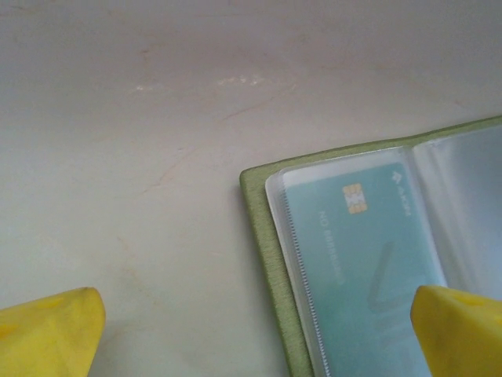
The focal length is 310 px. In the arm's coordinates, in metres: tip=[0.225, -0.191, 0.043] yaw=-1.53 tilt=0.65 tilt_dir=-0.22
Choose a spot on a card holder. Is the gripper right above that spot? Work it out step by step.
Card holder: pixel (261, 229)
Spot straight below the gripper: (242, 289)
Gap right in the picture ~ 0.007 m
Gap up in the picture ~ 0.024 m
Picture right, in the arm's axes = (cos(yaw), sin(yaw)) = (cos(-1.53), sin(-1.53)) = (0.041, -0.999)
Picture up, in the arm's axes = (-sin(yaw), cos(yaw)) = (0.999, 0.041)
Move = gap right * picture right + gap up * picture up = 0.007 * (0.041, -0.999) + 0.024 * (0.999, 0.041) = (0.024, -0.006) m
Goal = tip + move = (0.225, -0.191) + (0.024, -0.006) = (0.249, -0.197) m
Length of the move = sqrt(0.024**2 + (-0.006)**2) = 0.025 m
Lined up (within 0.02 m)? 0.025 >= 0.02, so no
